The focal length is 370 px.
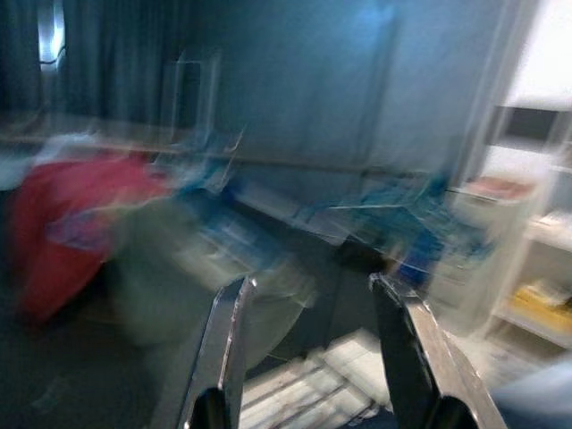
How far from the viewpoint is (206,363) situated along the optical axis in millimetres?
72

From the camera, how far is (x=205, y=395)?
0.219 feet

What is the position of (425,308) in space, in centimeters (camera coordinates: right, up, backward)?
(3.3, -2.3, -8.8)

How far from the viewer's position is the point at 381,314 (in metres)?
0.10

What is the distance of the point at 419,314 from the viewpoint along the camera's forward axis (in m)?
0.09

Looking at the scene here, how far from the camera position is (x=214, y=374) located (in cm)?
6.9

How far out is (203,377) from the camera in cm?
6.9

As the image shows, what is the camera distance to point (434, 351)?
7.5 centimetres

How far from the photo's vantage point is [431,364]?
72 millimetres

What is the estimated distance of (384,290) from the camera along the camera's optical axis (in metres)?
0.10
